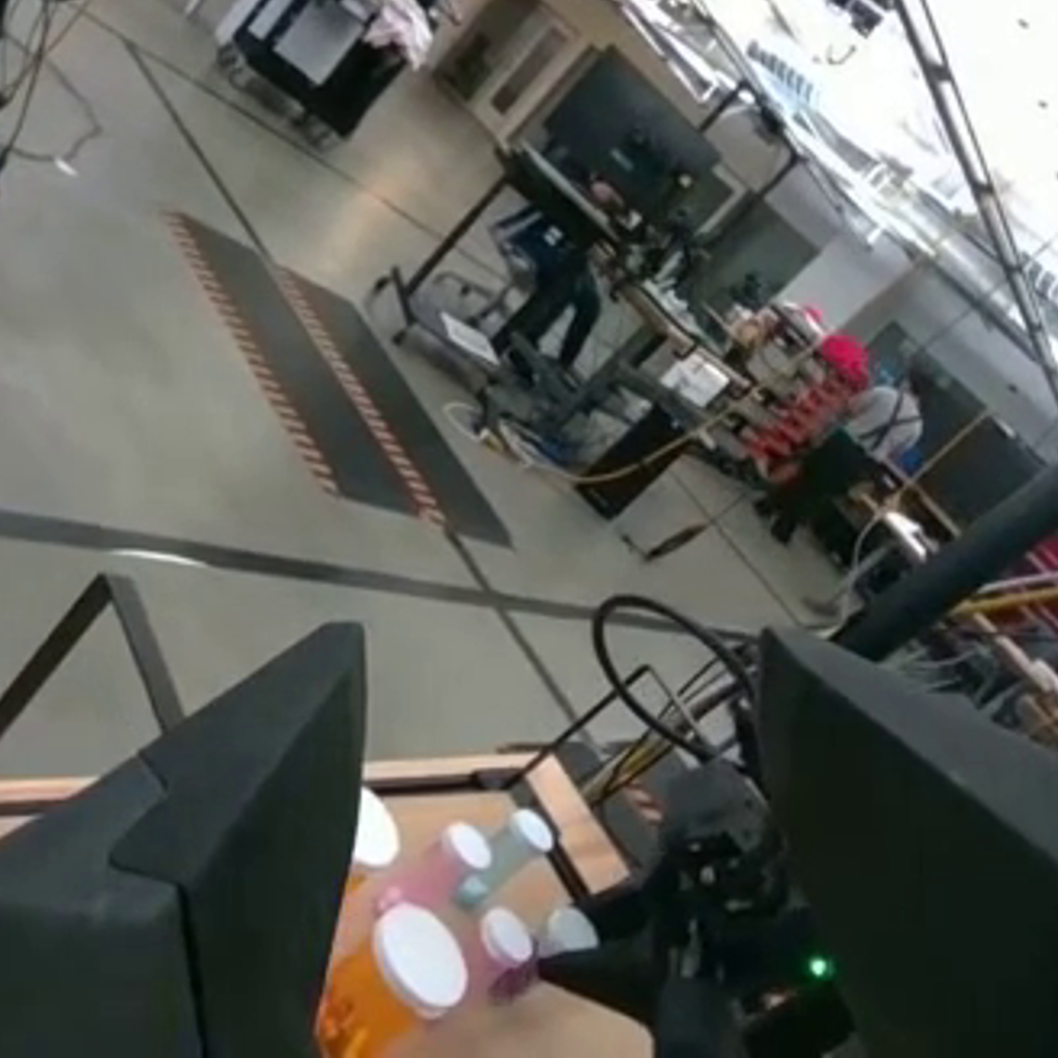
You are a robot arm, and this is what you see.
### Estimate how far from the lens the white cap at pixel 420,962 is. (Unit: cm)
42.6 cm

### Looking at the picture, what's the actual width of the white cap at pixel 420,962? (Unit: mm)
46 mm

